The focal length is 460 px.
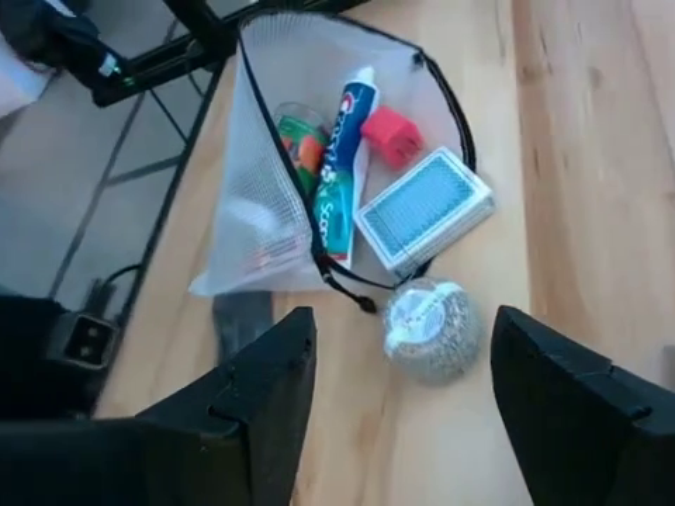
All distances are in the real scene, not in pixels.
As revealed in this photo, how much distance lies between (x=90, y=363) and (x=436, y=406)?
322 millimetres

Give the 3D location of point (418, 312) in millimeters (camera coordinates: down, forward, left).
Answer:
(36, 274, -49)

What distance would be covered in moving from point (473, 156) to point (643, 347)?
0.182m

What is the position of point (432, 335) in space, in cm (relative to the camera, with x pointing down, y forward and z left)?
(4.8, 26.4, -5.6)

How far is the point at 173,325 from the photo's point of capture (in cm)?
44.2

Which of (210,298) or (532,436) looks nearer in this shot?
(532,436)

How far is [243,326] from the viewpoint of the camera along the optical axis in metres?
0.397

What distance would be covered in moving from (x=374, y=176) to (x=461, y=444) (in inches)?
9.01

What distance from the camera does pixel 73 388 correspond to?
17.22 inches

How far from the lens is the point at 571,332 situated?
262 mm

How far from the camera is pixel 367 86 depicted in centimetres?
40.3

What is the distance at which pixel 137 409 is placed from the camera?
1.347 feet

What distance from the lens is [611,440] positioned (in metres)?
0.058

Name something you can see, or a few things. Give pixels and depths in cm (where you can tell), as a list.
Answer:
- toothpaste tube (341, 148): 38.6 cm
- blue card deck (423, 211): 33.5 cm
- grey ball (429, 326): 26.6 cm
- mesh zip pouch (279, 183)

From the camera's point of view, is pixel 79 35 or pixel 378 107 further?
pixel 79 35

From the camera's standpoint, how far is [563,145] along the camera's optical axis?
1.064 ft

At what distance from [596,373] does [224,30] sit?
68.0 centimetres

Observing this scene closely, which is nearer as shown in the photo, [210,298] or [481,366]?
[481,366]
